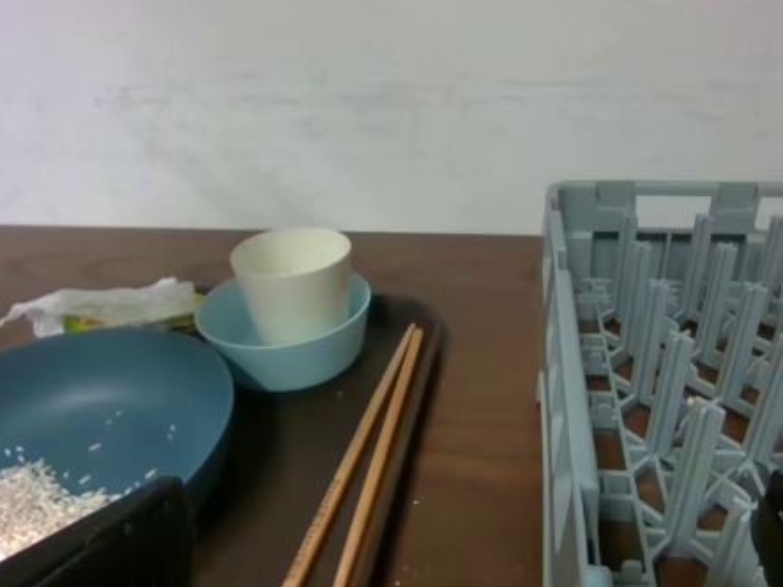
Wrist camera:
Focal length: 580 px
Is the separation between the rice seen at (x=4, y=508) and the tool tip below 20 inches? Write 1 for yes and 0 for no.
1
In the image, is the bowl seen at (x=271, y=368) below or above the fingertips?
Above
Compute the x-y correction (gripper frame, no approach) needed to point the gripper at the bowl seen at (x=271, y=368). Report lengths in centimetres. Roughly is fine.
Left 12 centimetres / down 11 centimetres
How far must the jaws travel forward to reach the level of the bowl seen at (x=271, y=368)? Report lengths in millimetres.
Roughly 244 millimetres
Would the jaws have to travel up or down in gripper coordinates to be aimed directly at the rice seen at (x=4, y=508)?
Down
